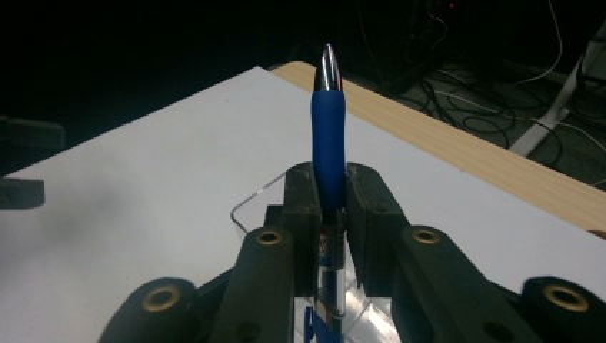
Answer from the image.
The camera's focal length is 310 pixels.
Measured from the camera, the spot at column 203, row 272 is 0.289 meters away.
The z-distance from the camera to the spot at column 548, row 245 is 0.283 meters.
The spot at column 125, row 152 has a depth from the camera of 0.425 meters.
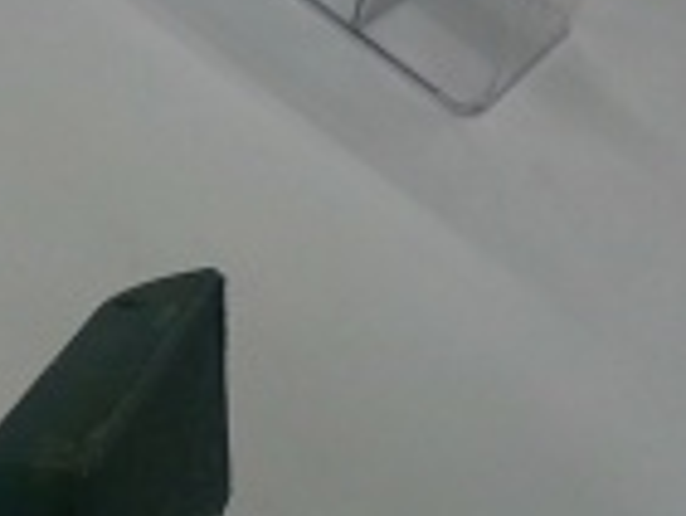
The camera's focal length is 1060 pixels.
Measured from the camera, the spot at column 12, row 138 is 0.262 meters away.
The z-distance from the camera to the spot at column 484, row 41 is 0.297 meters.
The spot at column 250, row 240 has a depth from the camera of 0.258 meters.
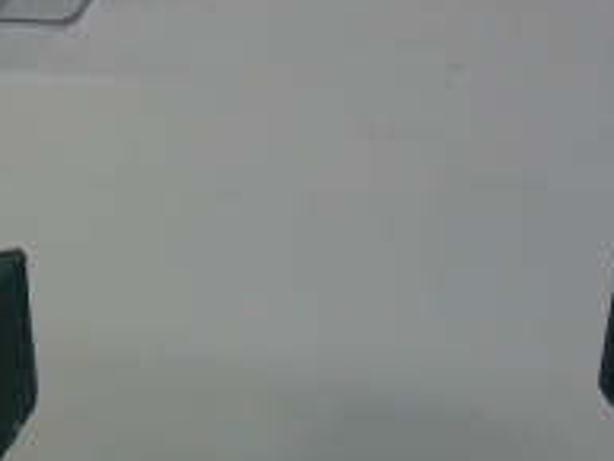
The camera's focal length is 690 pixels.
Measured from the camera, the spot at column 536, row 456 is 0.177 meters away.
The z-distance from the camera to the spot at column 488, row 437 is 0.180 meters.
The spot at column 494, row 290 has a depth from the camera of 0.210 meters.
